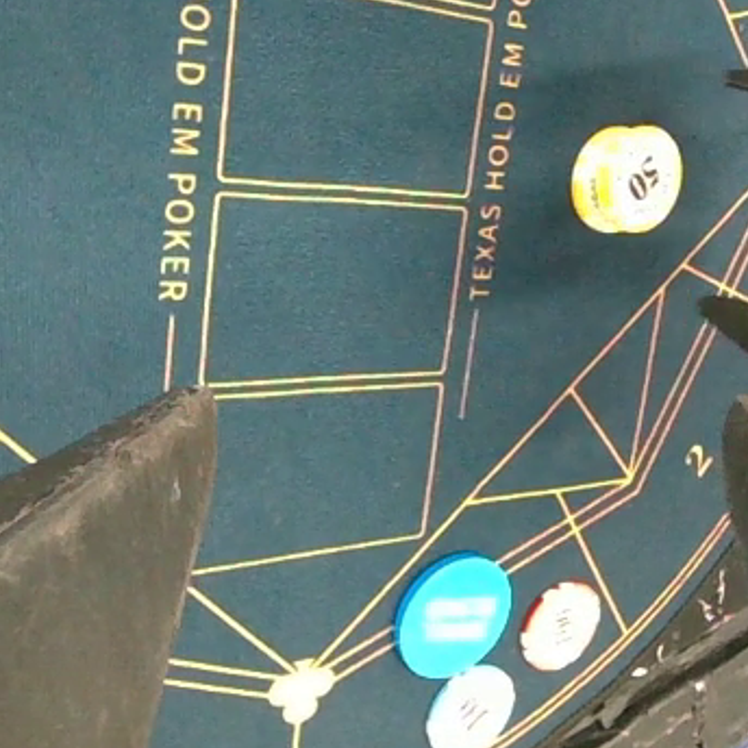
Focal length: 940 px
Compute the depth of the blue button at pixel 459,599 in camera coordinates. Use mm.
Maybe 359 mm.
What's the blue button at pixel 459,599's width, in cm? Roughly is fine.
The blue button at pixel 459,599: about 5 cm.
